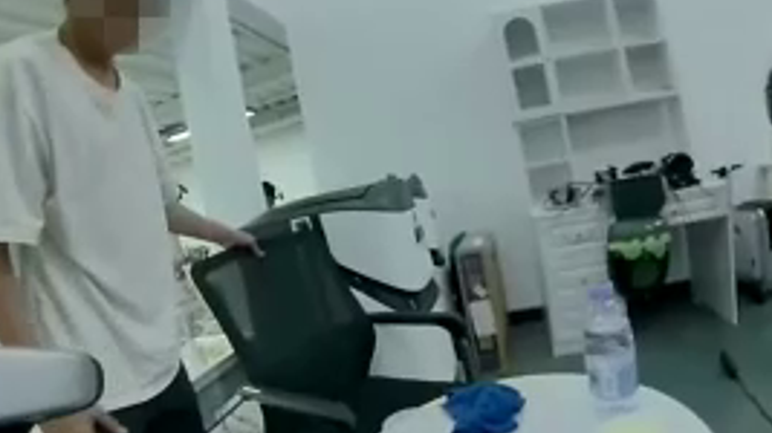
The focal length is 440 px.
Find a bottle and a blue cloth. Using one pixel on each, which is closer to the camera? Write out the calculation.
Bottle: pixel (608, 321), depth ~ 53.4 cm
Blue cloth: pixel (478, 408), depth ~ 61.8 cm
Compare the depths: 53.4 < 61.8
Closer to the camera: bottle
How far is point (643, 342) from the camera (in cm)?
201.9
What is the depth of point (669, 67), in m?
2.130
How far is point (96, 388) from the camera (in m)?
0.153
